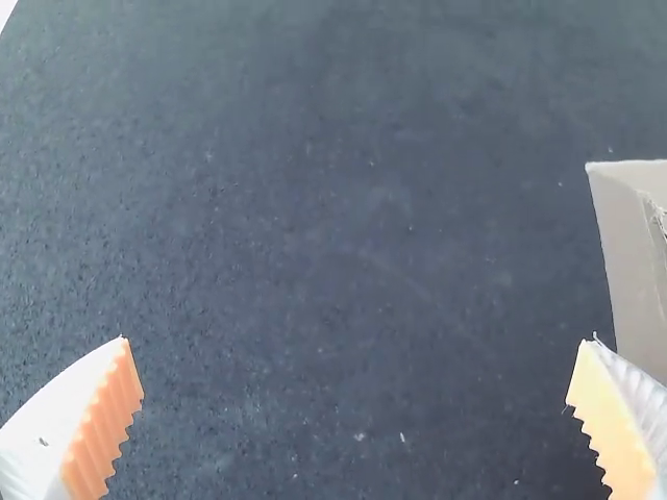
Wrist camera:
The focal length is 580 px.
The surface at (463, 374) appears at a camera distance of 28 centimetres.
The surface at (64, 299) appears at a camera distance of 28 centimetres.
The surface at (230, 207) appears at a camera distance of 31 centimetres.
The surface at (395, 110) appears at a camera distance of 36 centimetres.
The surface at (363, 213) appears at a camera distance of 32 centimetres.
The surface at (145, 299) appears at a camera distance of 28 centimetres.
